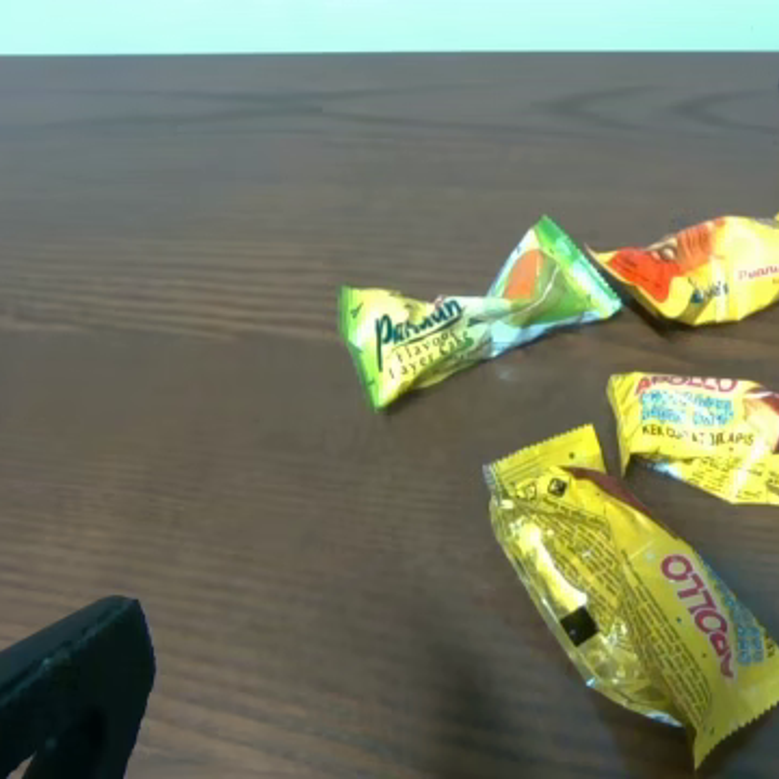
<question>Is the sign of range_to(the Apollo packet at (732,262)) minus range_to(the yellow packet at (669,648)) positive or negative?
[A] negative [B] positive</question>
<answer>[B] positive</answer>
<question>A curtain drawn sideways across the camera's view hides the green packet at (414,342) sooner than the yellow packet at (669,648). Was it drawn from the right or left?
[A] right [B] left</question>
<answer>[B] left</answer>
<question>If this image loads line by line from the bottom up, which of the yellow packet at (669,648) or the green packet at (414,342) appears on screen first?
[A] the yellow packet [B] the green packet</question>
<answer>[A] the yellow packet</answer>
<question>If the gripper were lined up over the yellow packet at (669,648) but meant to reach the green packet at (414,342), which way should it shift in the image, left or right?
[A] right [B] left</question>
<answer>[B] left</answer>
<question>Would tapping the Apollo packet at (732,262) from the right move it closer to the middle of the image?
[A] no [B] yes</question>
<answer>[B] yes</answer>
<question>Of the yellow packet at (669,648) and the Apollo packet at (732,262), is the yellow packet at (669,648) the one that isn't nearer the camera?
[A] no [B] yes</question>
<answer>[A] no</answer>
